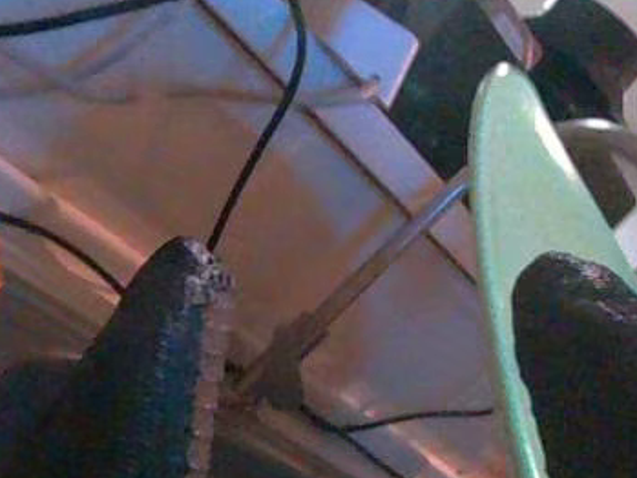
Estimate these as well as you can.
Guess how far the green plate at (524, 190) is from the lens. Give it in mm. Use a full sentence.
The green plate at (524, 190) lies at roughly 221 millimetres from the camera.
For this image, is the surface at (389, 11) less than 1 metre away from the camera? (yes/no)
yes
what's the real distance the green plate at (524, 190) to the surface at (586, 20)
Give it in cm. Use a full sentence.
In the real scene, the green plate at (524, 190) and the surface at (586, 20) are separated by 63.8 centimetres, point to point.
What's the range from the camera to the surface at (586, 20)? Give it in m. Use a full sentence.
The estimated depth of the surface at (586, 20) from the camera is 0.781 metres.
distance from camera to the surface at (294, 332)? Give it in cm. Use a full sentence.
Seen from the camera, the surface at (294, 332) lies at a depth of 57.5 centimetres.
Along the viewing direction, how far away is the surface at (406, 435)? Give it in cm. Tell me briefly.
The surface at (406, 435) sits 78.9 centimetres from the camera.
